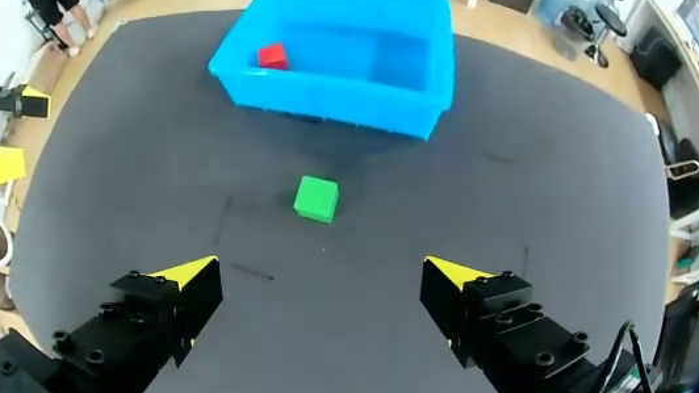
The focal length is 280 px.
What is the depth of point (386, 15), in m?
0.305
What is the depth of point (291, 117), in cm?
29.4
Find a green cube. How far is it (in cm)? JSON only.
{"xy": [317, 195], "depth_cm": 22.9}
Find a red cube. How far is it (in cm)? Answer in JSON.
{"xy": [273, 55], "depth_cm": 29.0}
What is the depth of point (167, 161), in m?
0.287
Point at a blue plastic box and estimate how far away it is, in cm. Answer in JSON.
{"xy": [367, 44], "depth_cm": 32.4}
